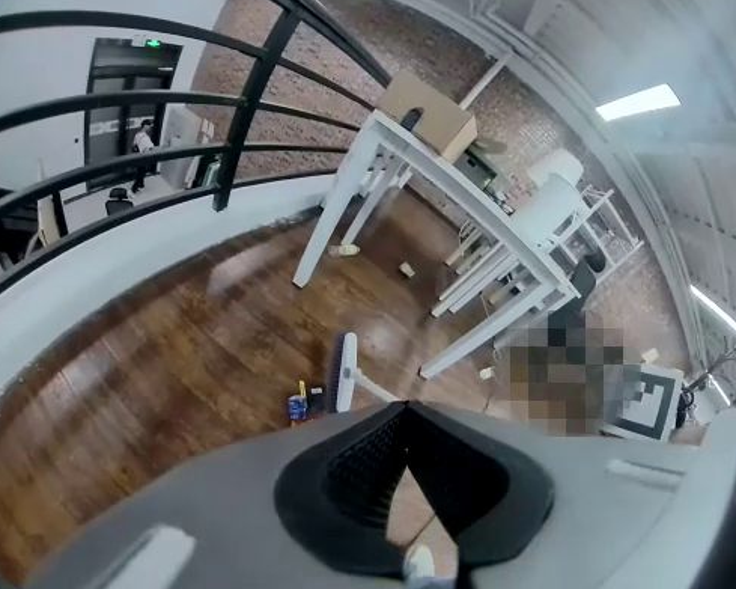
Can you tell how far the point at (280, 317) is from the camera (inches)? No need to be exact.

The camera is 35 in from the point at (280, 317).

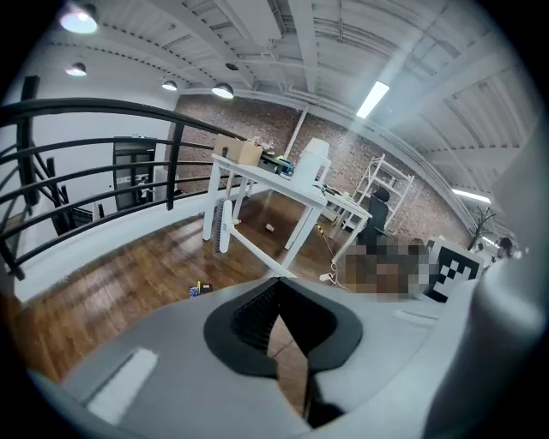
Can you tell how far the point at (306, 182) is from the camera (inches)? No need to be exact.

The camera is 31 in from the point at (306, 182).

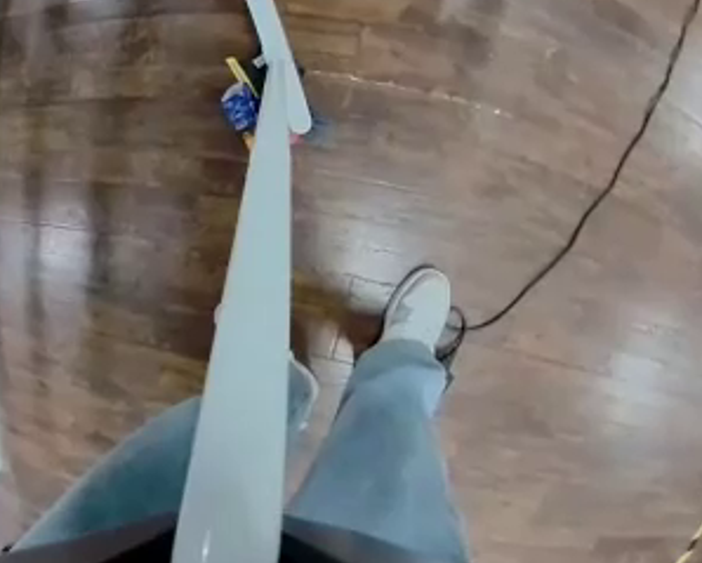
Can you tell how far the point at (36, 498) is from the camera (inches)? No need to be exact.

The camera is 29 in from the point at (36, 498).

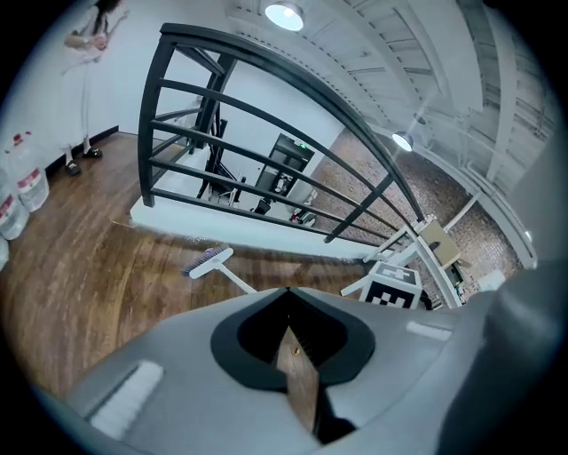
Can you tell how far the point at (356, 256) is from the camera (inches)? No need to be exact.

The camera is 61 in from the point at (356, 256).

